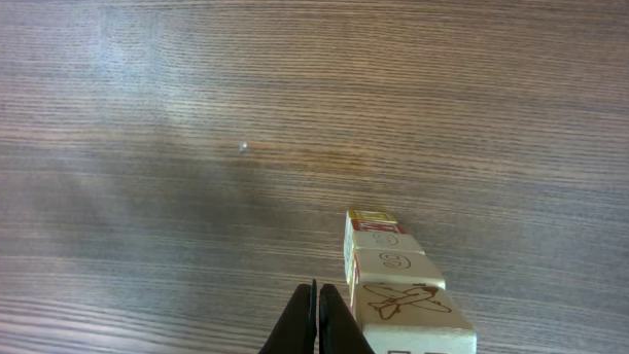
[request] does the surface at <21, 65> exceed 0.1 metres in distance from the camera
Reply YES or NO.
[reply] YES.
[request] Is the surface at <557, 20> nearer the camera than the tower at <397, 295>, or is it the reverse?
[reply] The tower at <397, 295>.
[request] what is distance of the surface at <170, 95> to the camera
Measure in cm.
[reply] 23.5 centimetres.
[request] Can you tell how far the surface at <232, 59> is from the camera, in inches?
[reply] 9.1 inches.
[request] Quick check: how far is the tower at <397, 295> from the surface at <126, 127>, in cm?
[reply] 22.2 centimetres.
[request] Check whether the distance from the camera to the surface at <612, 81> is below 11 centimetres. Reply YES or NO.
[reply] NO.
